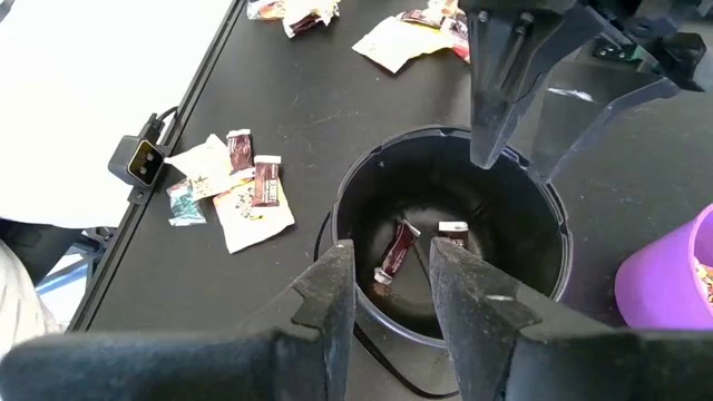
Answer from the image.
[request] how far away is point x=347, y=335 from the camera in this shot
Use millimeters. Return JSON.
[reply] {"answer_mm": 93}
[request] For this image, determine the depth of point x=617, y=186. Use millimeters. Return JSON.
[reply] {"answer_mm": 427}
[request] I want to know how far point x=474, y=245 is from the camera. Use millimeters. Return JSON.
[reply] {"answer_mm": 391}
[request] What is the depth value of point x=460, y=145, in millimeters? Return JSON.
[reply] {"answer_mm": 321}
[request] How far is point x=301, y=95 from me, looking through this camera, in millimeters? Return JSON.
[reply] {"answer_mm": 482}
[request] Work out how far point x=325, y=270 is from the camera's viewpoint. Use millimeters. Return JSON.
[reply] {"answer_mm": 83}
[request] What's the distance to point x=506, y=262 from the camera position, in millimeters? Return JSON.
[reply] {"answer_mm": 364}
